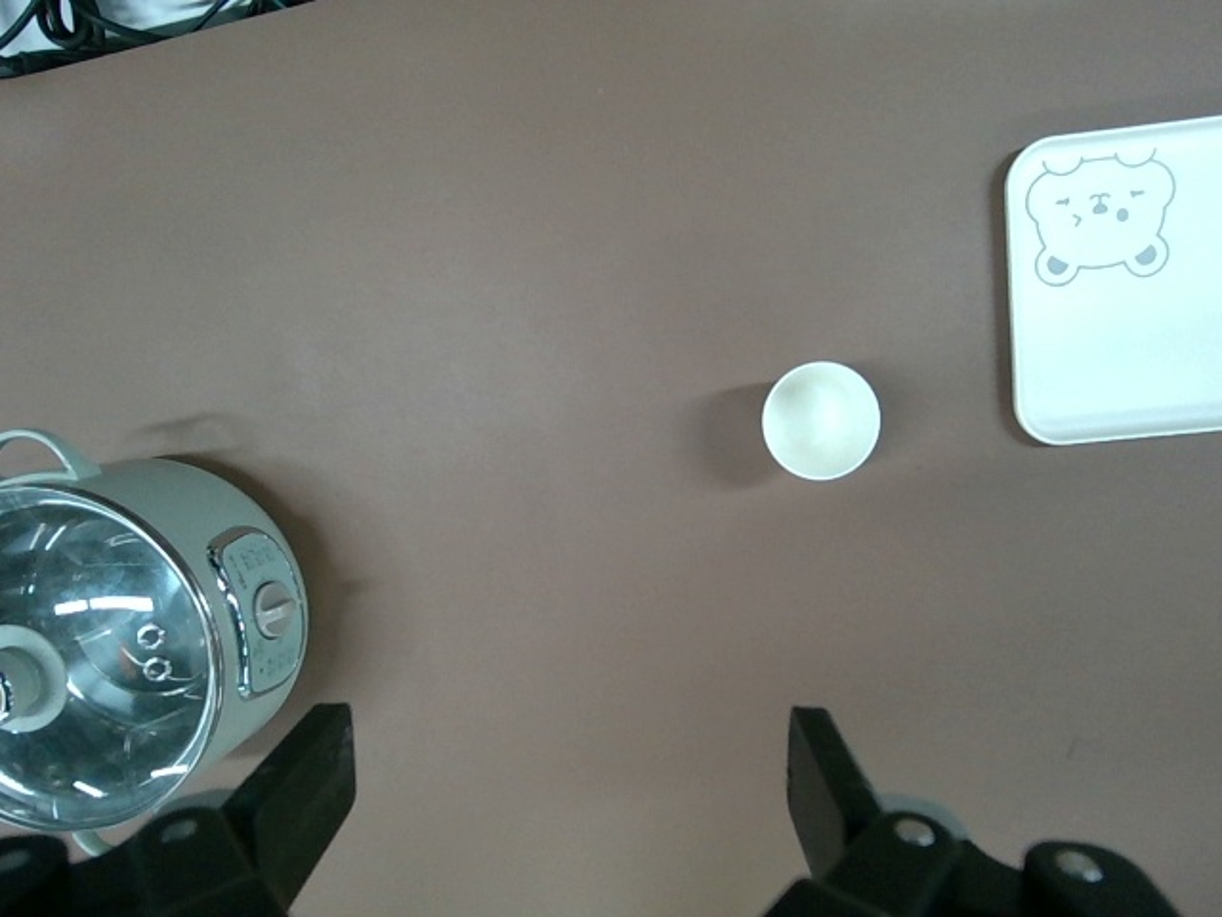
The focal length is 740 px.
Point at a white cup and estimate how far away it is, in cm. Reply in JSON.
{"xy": [821, 411], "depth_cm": 56.4}
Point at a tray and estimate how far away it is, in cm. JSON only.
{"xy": [1114, 211], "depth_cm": 53.2}
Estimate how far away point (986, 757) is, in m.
0.587
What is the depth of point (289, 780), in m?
0.124
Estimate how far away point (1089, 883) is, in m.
0.093
